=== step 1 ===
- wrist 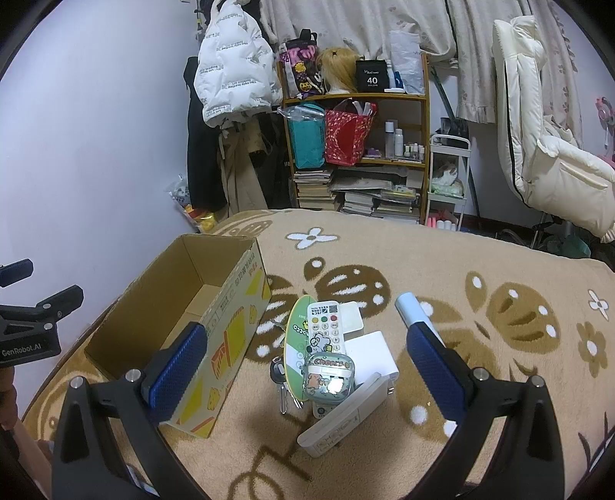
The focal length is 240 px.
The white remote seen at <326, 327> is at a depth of 279 millimeters.
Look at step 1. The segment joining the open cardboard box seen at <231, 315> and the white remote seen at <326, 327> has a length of 114 millimeters.
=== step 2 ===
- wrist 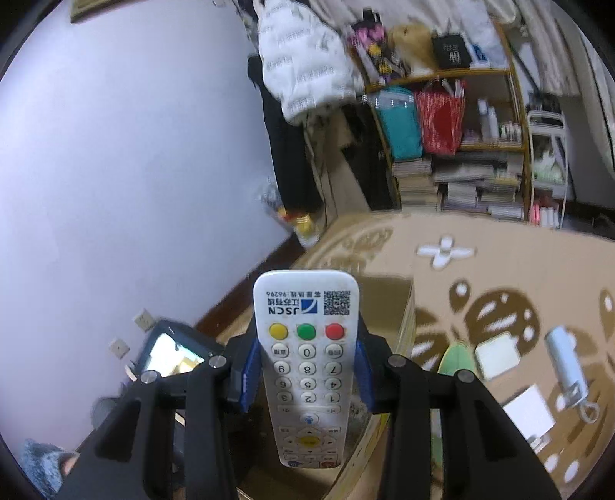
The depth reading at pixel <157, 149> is 834 millimeters.
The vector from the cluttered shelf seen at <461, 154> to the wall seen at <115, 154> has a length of 1508 millimeters.
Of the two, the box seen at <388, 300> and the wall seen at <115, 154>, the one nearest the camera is the box.
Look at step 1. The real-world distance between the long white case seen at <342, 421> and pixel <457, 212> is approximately 1342 millimeters.
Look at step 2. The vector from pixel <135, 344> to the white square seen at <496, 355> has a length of 1287 millimeters.
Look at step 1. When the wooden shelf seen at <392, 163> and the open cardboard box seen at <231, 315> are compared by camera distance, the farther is the wooden shelf.
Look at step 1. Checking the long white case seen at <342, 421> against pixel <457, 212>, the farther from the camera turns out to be pixel <457, 212>.
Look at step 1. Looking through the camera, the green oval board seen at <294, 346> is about 271 millimeters away.
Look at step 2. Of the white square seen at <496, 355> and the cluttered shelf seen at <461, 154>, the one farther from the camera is the cluttered shelf.
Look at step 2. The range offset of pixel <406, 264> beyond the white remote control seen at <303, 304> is 290 millimeters.
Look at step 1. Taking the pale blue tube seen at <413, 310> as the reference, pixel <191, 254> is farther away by 67 millimeters.
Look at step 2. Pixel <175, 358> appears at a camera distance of 130 millimeters.
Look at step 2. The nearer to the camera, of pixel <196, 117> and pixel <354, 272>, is pixel <354, 272>.
